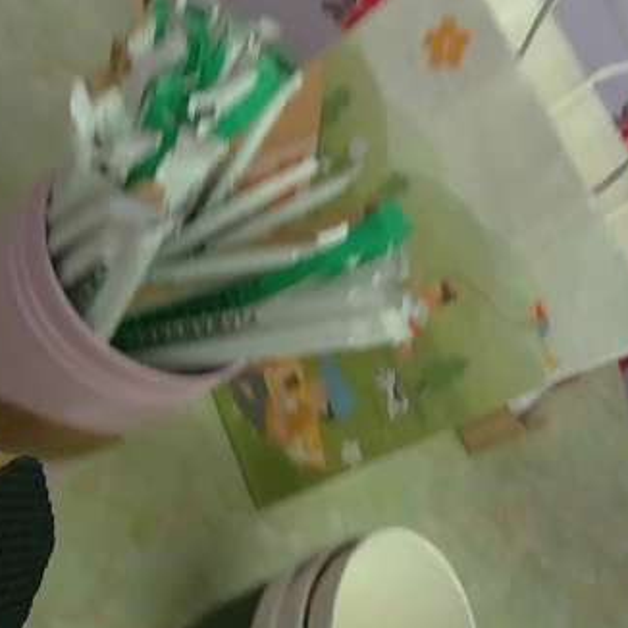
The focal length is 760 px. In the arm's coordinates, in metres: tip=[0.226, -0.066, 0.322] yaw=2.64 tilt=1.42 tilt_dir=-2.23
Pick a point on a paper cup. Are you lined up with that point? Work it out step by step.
Paper cup: pixel (388, 607)
Where the gripper would land if it went straight down: left of the picture
Offset right in the picture ~ 0.191 m
Offset up in the picture ~ 0.083 m
Picture right, in the arm's axes = (cos(yaw), sin(yaw)) = (cos(2.64), sin(2.64)) = (-0.877, 0.481)
Picture up, in the arm's axes = (-sin(yaw), cos(yaw)) = (-0.481, -0.877)
Move = offset right * picture right + offset up * picture up = 0.191 * (-0.877, 0.481) + 0.083 * (-0.481, -0.877) = (-0.207, 0.019) m
Target = tip + move = (0.226, -0.066) + (-0.207, 0.019) = (0.019, -0.047) m
Length of the move = sqrt((-0.207)**2 + 0.019**2) = 0.208 m
Lined up (within 0.02 m)? 0.208 >= 0.02, so no
